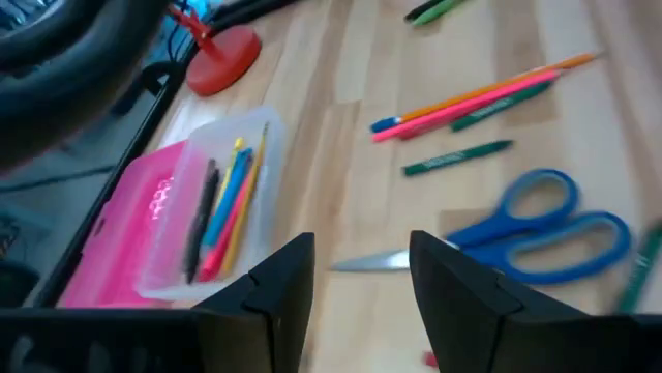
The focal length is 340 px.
the scissors separation from fingertips (cm) = 15.1
the blue pen @ (217, 223) depth estimate (cm) = 34.1
required lateral move for the blue pen @ (217, 223) = left
